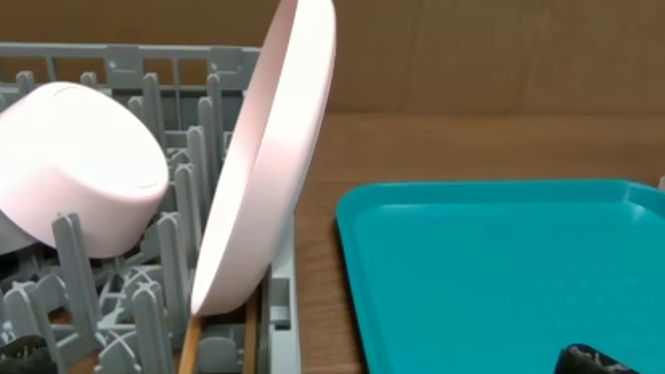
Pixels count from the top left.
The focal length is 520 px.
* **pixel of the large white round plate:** <267, 159>
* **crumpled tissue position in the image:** not in frame
